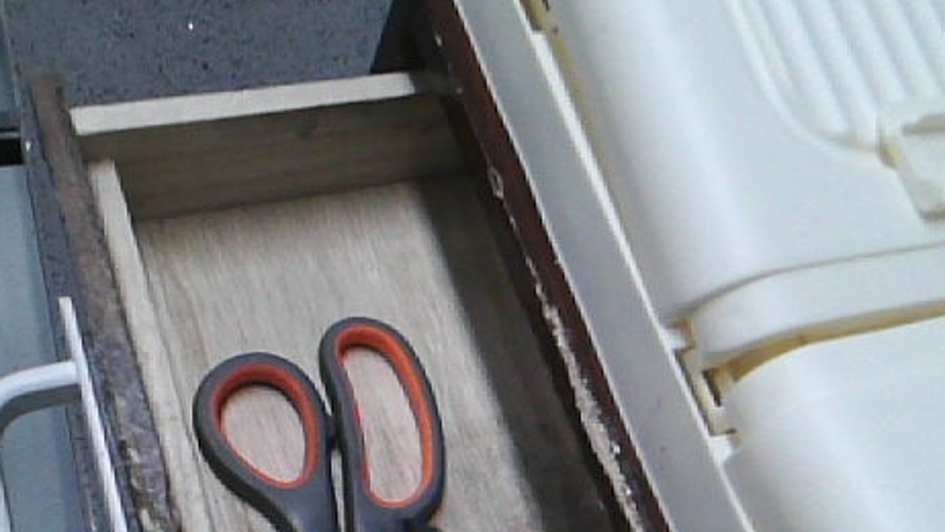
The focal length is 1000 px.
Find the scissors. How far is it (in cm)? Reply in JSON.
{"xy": [299, 504], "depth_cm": 29.6}
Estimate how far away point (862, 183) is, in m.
0.23
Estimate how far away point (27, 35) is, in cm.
51.3
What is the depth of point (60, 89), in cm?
27.3
